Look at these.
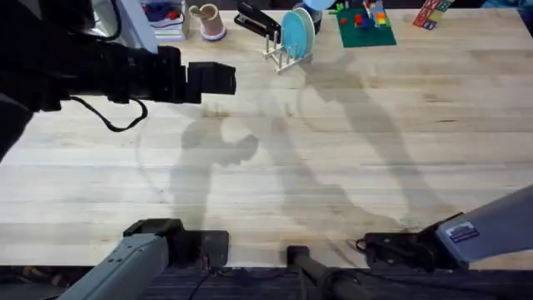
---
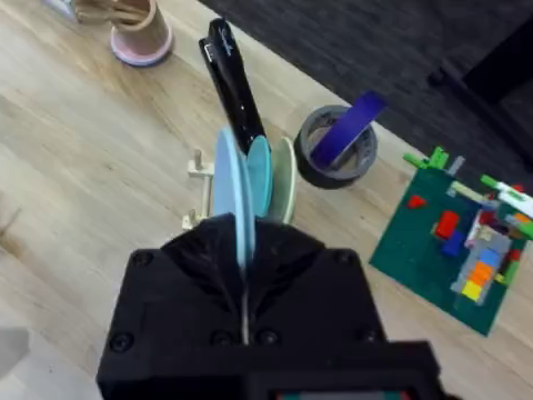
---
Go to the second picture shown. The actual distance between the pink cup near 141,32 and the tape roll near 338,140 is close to 0.267 m.
